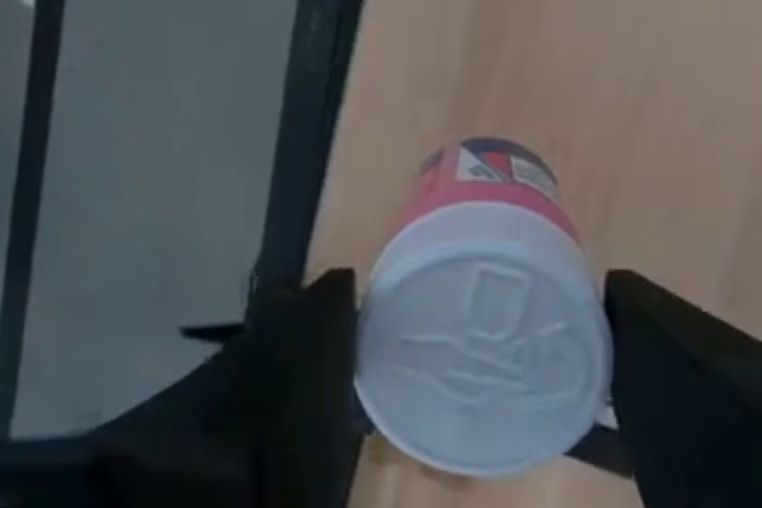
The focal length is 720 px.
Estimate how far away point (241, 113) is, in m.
1.270
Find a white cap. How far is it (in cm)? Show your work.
Pixel: (487, 334)
Edge pixels: (472, 473), (499, 205)
Apparent size = √((499 - 472)² + (473 - 205)²) = 269 px
Real size ≈ 3.8 cm
Distance = focal length · real size / apparent size = 720 · 3.8 / 269 = 10.2 cm
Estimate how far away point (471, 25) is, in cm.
19.8
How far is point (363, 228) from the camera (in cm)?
21.5
